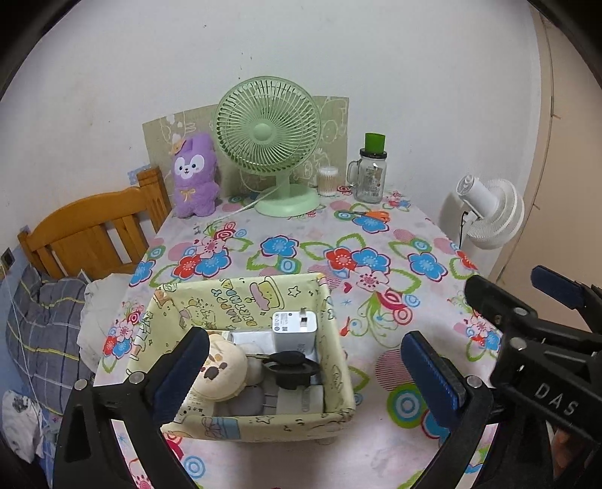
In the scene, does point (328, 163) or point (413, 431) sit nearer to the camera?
point (413, 431)

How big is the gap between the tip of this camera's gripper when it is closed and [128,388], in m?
0.098

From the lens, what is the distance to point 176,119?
1.548ft

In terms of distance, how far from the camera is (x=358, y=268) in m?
0.391

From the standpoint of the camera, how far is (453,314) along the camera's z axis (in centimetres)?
30.1

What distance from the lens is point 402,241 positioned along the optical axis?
45.0 centimetres

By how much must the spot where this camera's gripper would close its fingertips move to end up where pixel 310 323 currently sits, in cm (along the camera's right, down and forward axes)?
(0.8, 2.8, 10.5)

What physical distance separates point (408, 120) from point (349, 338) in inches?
26.53

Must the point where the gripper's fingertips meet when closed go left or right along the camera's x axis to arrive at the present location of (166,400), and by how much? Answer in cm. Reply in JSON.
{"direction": "left", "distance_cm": 5.1}

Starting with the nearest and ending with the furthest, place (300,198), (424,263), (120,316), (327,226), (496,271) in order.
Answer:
(120,316) → (424,263) → (327,226) → (300,198) → (496,271)

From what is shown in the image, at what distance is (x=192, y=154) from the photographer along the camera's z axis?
50.0 centimetres

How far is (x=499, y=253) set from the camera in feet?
3.393

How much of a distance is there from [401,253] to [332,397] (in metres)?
0.328

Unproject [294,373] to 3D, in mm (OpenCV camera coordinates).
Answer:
(-9, 107, 206)

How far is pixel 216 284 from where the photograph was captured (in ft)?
0.772

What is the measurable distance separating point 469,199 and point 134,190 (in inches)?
41.70

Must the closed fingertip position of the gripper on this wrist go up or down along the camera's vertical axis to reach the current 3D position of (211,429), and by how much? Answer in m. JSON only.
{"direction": "down", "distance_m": 0.081}

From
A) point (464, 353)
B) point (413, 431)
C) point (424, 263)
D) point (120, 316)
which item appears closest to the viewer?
point (413, 431)

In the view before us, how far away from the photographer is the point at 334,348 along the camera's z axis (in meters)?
0.179

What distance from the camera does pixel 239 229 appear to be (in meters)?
0.501

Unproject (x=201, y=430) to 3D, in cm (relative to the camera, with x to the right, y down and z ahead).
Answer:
(-7.3, 12.0, 12.1)

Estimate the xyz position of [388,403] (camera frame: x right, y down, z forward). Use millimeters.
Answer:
(96, 158, 214)

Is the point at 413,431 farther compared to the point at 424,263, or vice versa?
the point at 424,263

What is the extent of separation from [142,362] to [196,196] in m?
0.458

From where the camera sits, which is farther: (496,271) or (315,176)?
(496,271)

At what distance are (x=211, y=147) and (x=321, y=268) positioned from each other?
1.419 feet

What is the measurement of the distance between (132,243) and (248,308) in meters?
0.662
